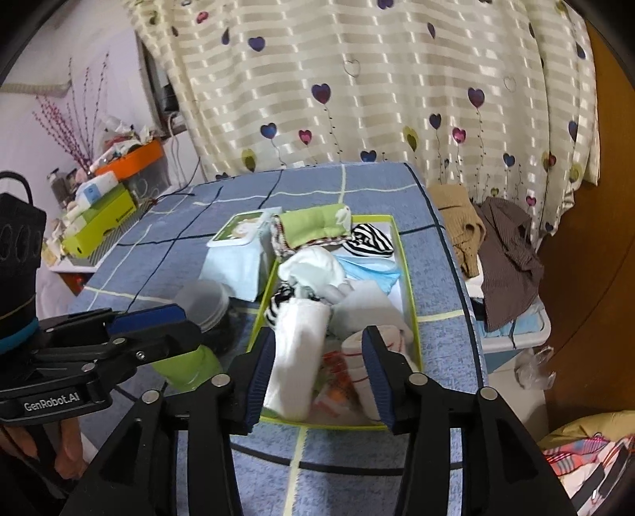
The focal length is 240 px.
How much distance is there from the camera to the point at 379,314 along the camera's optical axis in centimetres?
20.3

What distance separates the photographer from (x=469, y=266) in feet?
1.52

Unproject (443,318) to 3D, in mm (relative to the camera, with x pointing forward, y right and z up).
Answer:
(234, 136, -52)

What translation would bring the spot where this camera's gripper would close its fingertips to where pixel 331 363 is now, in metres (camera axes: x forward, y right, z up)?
(0.066, 0.011, -0.042)

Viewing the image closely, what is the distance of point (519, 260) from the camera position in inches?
20.32

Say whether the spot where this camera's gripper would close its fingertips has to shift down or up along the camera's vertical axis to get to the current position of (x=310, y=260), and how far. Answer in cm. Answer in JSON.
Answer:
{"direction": "up", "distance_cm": 4.6}

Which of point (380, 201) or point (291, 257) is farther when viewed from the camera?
point (380, 201)

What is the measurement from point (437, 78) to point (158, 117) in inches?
37.47

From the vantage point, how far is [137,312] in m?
0.13

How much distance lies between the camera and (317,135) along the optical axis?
65.0cm

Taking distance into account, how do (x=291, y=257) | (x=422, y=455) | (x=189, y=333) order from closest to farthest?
(x=422, y=455) → (x=189, y=333) → (x=291, y=257)

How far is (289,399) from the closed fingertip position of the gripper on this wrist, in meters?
0.09

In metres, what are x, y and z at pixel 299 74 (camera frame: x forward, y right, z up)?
(0.514, -0.047, 0.542)

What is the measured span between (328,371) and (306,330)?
0.04 meters

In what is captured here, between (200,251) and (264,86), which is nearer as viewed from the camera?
(200,251)

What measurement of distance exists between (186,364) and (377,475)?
0.19 m

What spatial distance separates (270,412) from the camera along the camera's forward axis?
18.5 centimetres

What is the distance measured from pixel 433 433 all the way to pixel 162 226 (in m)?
0.66

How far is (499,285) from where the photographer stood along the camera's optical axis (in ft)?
1.72

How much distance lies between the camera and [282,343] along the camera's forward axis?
0.20 m

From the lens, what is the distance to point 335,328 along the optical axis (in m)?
0.21

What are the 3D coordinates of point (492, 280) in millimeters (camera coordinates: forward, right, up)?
(530, 469, -28)

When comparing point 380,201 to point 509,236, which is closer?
point 380,201

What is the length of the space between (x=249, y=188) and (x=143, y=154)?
0.49 m

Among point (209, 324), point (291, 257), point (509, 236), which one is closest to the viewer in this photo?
point (209, 324)

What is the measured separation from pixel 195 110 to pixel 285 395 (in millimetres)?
765

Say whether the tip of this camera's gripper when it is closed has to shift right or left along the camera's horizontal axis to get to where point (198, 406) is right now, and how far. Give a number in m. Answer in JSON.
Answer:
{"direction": "left", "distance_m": 0.039}
